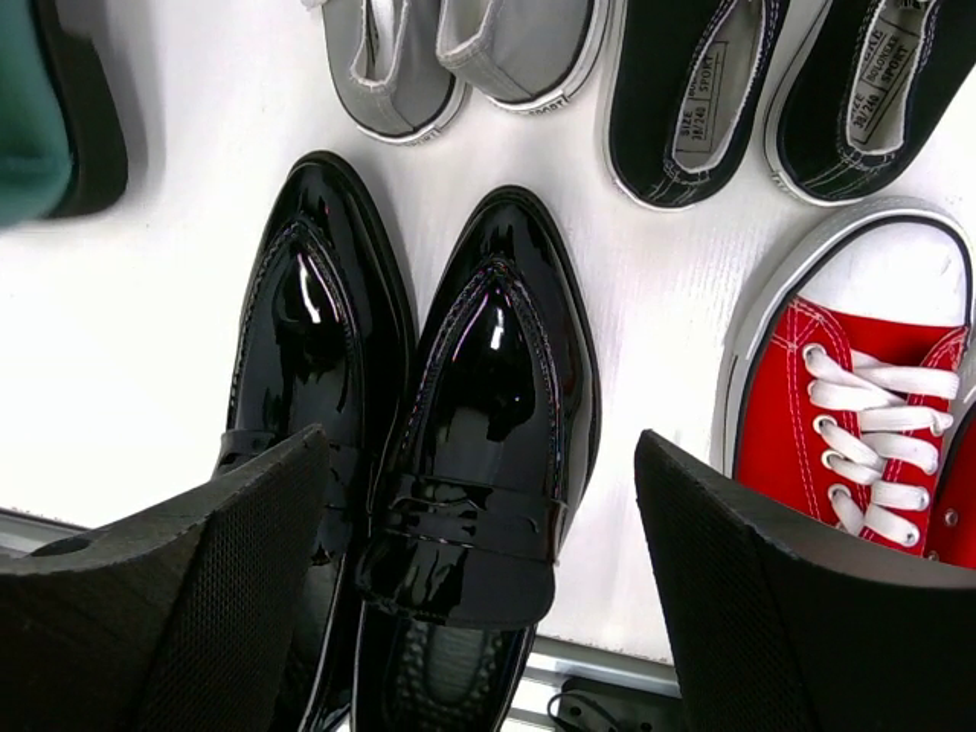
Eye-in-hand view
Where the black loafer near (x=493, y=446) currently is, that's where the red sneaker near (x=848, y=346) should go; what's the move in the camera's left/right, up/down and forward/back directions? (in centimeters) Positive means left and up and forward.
+15.0, -4.4, +1.8
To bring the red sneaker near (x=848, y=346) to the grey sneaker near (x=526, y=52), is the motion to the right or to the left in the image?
left
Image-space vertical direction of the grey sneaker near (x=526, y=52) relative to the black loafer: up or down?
up
